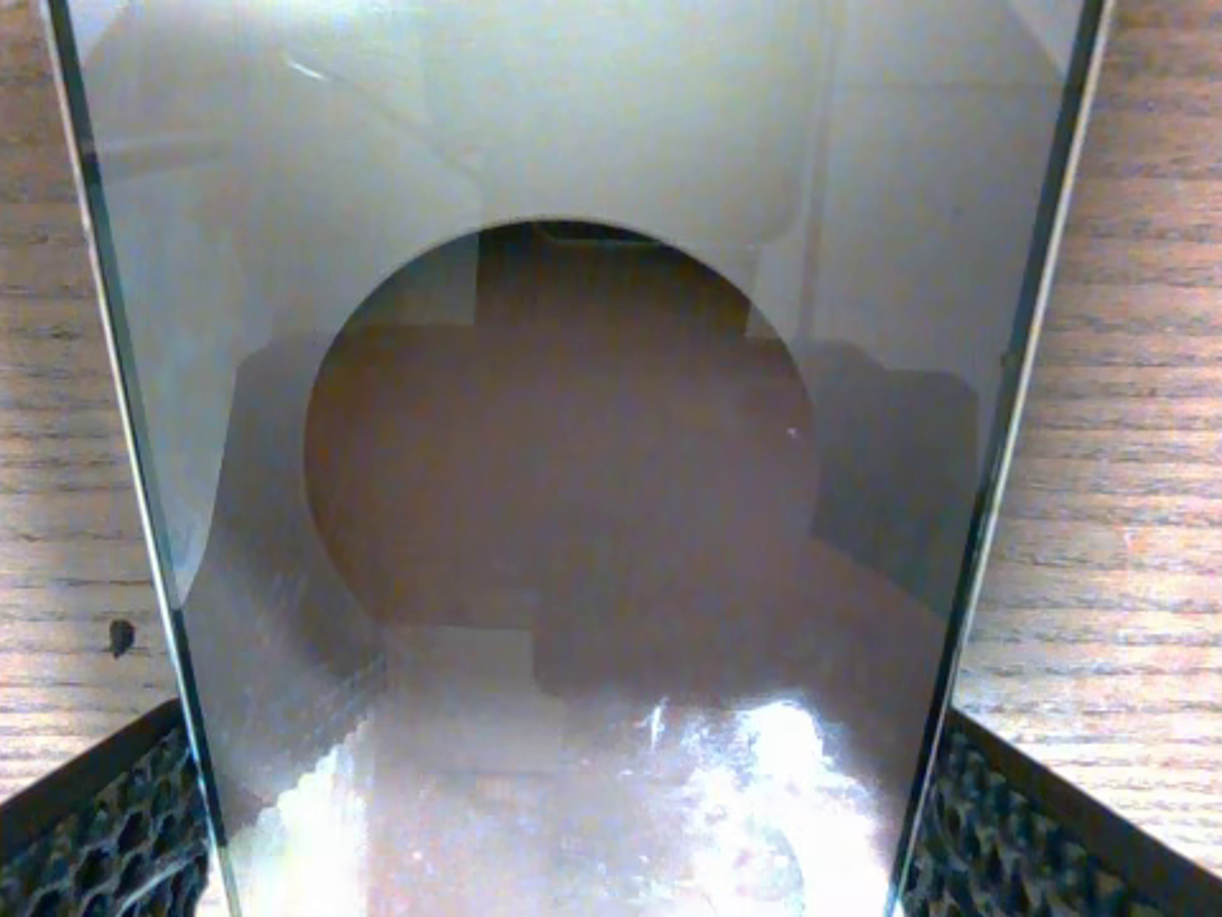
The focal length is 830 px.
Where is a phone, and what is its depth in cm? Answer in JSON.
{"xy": [571, 271], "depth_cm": 7.2}
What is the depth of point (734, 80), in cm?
6.6
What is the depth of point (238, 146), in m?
0.069
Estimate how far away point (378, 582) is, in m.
0.083
